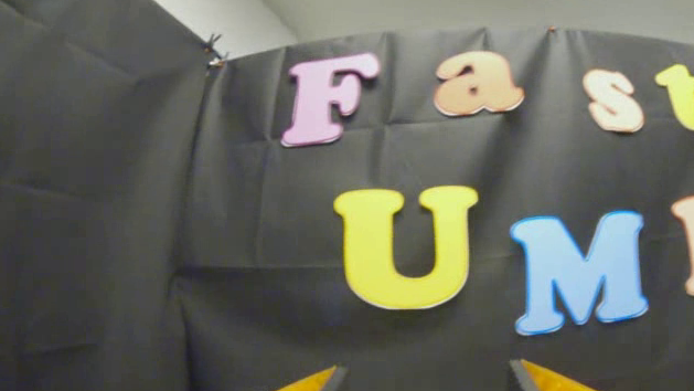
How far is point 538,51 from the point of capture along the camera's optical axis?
0.865 m

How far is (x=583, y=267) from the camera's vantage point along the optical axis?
66.6 cm

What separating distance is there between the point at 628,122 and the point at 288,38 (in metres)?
2.711

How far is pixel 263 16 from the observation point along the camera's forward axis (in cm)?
235.1

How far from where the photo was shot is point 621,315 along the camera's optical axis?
0.594 meters

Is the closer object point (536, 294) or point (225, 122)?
point (536, 294)

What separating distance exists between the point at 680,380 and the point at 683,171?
0.657m

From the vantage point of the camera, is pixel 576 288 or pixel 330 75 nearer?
pixel 576 288

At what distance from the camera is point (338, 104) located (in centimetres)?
101.2

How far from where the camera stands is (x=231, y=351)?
848 millimetres

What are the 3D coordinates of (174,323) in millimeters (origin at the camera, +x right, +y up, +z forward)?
(-536, -409, 900)

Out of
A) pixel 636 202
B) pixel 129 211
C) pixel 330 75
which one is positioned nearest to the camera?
pixel 636 202

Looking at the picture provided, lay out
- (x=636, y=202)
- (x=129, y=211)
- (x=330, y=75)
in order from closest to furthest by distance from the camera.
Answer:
(x=636, y=202)
(x=129, y=211)
(x=330, y=75)

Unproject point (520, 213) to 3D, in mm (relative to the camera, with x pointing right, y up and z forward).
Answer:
(409, -47, 760)

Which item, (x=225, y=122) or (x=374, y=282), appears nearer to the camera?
(x=374, y=282)

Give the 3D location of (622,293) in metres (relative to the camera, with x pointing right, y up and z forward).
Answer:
(0.639, -0.262, 0.608)

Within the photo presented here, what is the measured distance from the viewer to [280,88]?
1.103 meters

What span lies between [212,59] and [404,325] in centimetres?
129.9

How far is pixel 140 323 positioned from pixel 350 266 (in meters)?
0.626

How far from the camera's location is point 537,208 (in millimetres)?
748

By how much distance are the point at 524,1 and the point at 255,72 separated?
2.033 metres

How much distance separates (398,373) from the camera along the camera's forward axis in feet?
2.374

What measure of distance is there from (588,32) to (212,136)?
130.0cm
